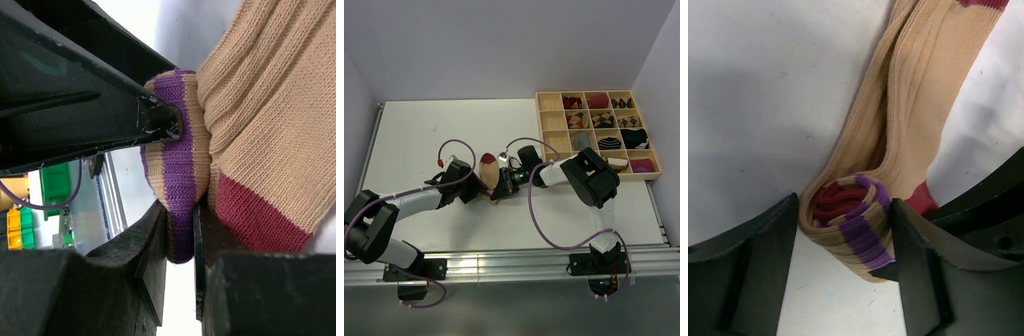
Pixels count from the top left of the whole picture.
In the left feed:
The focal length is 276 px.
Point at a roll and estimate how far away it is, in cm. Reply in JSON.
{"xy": [176, 161], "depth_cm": 11.8}
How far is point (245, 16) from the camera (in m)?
0.096
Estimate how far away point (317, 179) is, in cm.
8.8
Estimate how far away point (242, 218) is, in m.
0.107
